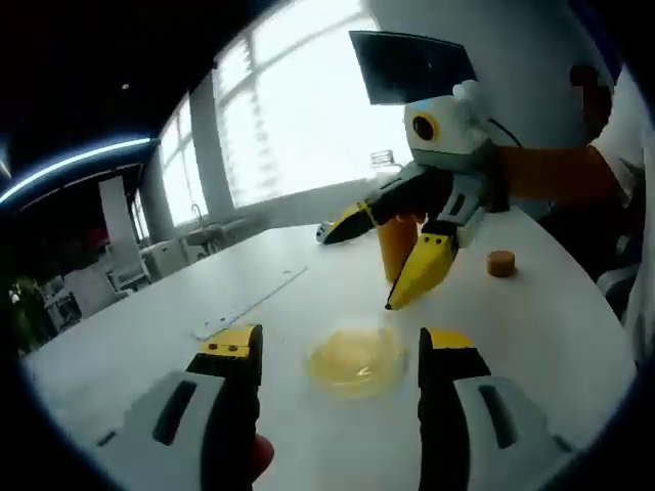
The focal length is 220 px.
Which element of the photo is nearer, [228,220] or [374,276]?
[374,276]

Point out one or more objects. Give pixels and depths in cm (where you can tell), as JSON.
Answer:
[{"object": "white table", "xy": [154, 348]}, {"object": "white power strip", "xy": [251, 302], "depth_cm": 39.4}, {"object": "Petri dish", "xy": [356, 363], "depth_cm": 20.6}, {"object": "orange bottle", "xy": [397, 246], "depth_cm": 32.3}]

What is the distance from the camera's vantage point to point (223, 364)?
69 millimetres

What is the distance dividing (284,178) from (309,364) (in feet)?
5.28

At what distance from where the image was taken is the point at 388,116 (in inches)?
44.94

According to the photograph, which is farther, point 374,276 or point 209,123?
point 209,123

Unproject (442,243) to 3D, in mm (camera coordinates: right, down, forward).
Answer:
(74, 6, 137)

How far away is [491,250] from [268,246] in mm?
720

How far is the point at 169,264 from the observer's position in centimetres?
211.6

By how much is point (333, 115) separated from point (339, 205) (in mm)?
629

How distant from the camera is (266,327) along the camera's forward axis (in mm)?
305

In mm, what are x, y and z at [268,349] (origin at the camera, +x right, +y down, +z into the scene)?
(-90, 155, 256)

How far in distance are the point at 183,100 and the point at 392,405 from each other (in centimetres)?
374.6

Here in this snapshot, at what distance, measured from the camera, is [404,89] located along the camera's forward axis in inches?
26.95

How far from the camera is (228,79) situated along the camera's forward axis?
5.328 feet

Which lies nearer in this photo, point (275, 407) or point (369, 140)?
point (275, 407)

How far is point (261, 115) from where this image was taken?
5.161ft

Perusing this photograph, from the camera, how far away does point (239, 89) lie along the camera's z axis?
5.231 ft
